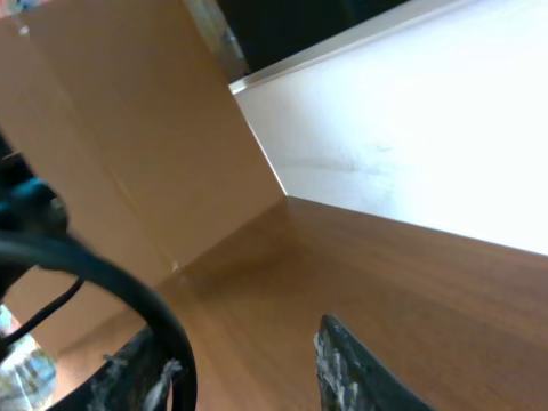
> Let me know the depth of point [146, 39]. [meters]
0.970 m
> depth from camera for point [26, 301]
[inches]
36.1 in
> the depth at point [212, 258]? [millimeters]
1050 mm
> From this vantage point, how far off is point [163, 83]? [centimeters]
100.3 cm
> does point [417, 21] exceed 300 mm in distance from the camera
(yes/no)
yes
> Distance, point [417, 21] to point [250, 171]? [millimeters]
710 mm
